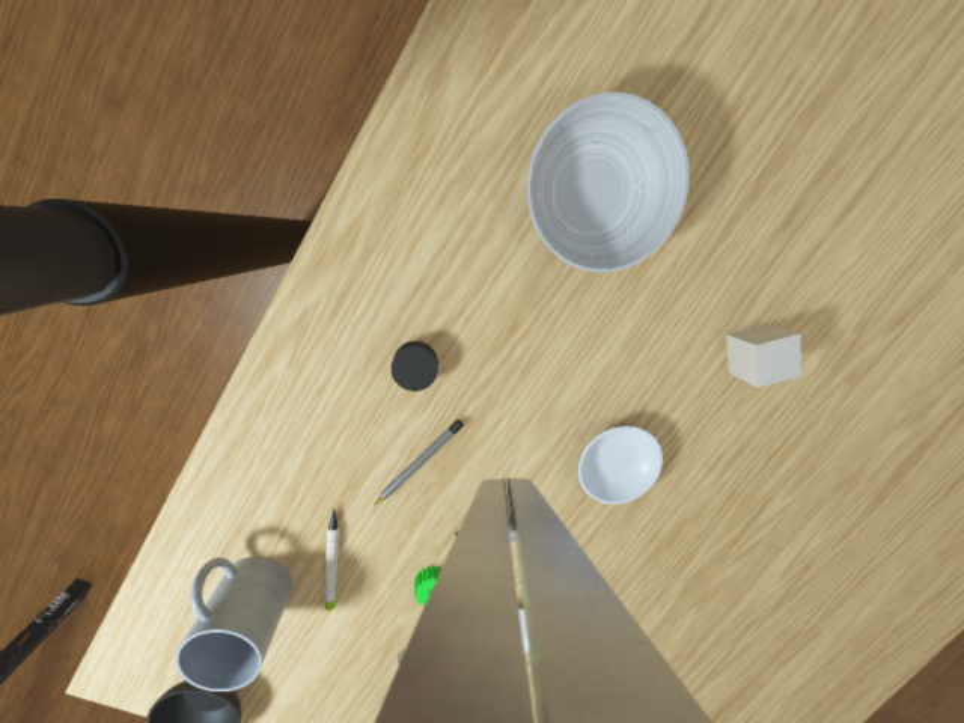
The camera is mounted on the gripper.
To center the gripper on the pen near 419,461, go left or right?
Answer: My answer: left.
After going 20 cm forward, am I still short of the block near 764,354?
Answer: Yes
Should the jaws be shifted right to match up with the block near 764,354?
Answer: Yes
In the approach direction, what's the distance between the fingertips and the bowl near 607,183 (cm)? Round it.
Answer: Still 31 cm.
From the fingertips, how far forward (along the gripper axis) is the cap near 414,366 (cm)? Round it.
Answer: Looks like 27 cm.
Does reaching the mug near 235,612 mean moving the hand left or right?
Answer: For the mug near 235,612, it's left.
